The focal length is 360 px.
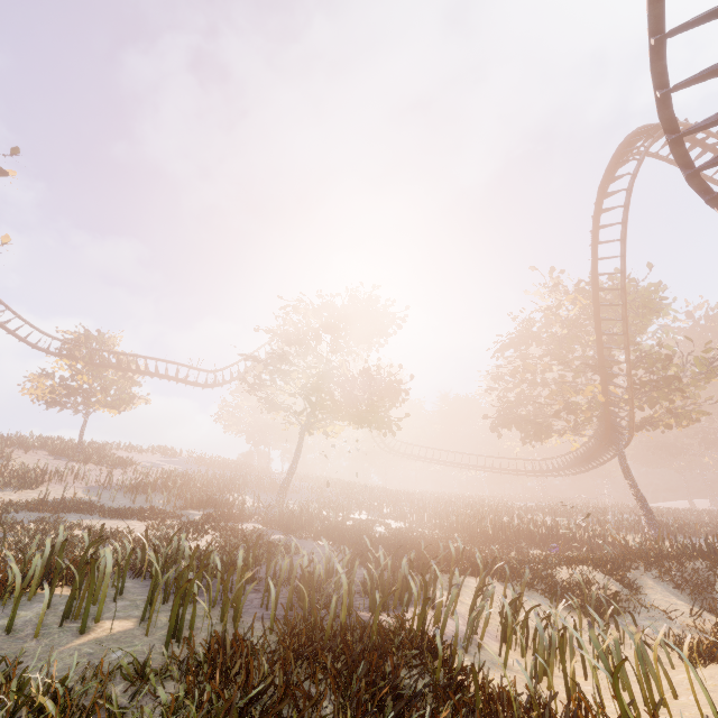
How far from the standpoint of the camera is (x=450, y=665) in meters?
4.71

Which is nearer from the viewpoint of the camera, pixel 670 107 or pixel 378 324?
pixel 670 107

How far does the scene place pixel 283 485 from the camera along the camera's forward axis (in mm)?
22516

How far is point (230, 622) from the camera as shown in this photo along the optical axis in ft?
19.1

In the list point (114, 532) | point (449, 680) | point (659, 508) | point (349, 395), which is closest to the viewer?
point (449, 680)

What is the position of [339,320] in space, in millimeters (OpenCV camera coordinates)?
(-1248, -2459, 22812)

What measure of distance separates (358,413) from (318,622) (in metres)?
17.6

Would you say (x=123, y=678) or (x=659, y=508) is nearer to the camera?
(x=123, y=678)

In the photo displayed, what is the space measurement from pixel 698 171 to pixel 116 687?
13379 millimetres

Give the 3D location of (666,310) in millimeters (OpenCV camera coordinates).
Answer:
(22156, -3511, 25828)

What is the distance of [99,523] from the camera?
15.4 meters

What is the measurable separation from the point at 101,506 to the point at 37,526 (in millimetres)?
6057

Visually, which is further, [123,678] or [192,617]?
[192,617]

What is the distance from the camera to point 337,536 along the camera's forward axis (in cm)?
1468

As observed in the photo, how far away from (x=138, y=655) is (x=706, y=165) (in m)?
13.5

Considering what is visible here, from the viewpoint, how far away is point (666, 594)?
11625mm

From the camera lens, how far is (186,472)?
29.8 metres

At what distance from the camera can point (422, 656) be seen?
17.9 ft

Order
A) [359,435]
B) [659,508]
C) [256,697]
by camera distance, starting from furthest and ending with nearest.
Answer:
[359,435] > [659,508] > [256,697]

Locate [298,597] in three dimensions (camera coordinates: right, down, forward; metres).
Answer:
(-1.15, 4.57, 6.88)

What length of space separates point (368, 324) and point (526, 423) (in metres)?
14.3

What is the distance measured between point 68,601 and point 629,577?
1609cm

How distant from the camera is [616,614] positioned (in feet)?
30.4
